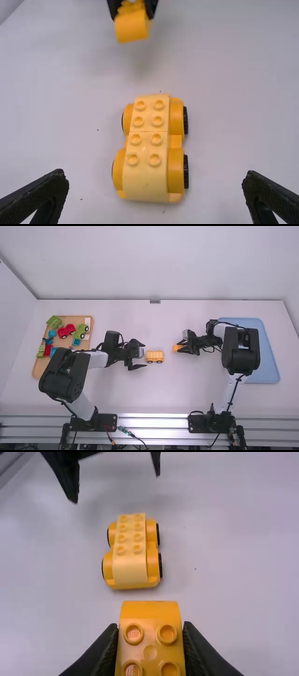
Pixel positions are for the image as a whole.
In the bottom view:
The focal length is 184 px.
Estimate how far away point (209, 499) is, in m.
0.276
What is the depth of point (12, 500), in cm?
33.1
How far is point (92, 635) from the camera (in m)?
0.166
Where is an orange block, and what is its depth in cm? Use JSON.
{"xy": [149, 610], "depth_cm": 9.4}
